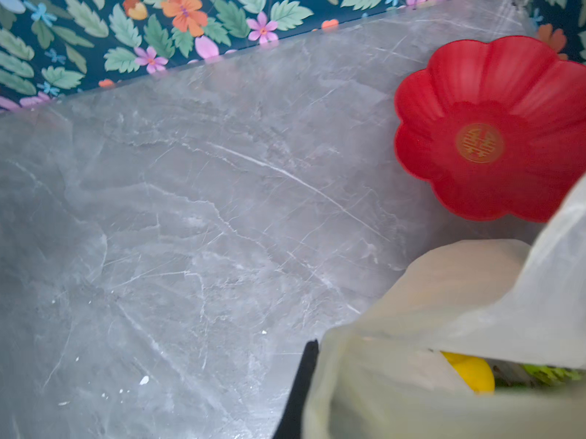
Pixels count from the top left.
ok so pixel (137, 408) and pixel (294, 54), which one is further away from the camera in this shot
Pixel (294, 54).
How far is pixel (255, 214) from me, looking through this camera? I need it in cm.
Roughly 39 centimeters.
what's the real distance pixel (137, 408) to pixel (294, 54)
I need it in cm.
57 centimeters or so.
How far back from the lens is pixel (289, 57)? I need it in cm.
It's about 45 centimeters away.
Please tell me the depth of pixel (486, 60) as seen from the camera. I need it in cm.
I'd say 31 centimeters.
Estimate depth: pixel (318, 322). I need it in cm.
Estimated at 32 centimeters.
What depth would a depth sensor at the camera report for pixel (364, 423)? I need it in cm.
I'd say 7 centimeters.
